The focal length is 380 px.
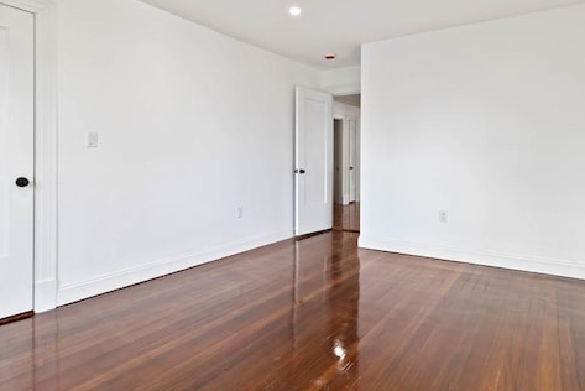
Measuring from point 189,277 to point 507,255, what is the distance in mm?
3059

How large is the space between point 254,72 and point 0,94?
2.58 meters

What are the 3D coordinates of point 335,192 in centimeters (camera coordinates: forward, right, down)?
(887, 103, -8)

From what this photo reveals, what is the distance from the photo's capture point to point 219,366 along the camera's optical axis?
2.02m

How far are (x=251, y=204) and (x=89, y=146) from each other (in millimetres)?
1978

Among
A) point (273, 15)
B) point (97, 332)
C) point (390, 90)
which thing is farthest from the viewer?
point (390, 90)

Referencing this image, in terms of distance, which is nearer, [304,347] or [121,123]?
[304,347]

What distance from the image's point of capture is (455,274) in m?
3.53

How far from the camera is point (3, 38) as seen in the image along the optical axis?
255cm

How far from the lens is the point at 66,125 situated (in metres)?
2.87

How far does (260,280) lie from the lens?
3.43 m

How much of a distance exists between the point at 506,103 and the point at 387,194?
1.55 meters

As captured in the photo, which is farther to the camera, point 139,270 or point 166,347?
point 139,270

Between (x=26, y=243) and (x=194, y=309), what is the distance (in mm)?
1236

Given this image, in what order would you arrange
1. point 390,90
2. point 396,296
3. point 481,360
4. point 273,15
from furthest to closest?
point 390,90, point 273,15, point 396,296, point 481,360

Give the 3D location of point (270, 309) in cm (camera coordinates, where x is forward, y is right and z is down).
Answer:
(275, -15, 81)

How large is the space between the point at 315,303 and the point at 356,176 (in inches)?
255

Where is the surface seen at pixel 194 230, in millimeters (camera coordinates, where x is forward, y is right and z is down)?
(3918, -978, 349)

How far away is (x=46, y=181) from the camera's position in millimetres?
2788

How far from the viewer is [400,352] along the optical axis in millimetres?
2117

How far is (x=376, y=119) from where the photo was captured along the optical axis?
4.40m

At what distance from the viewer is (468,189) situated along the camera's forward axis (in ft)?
12.6

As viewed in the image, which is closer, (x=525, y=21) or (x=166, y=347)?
(x=166, y=347)
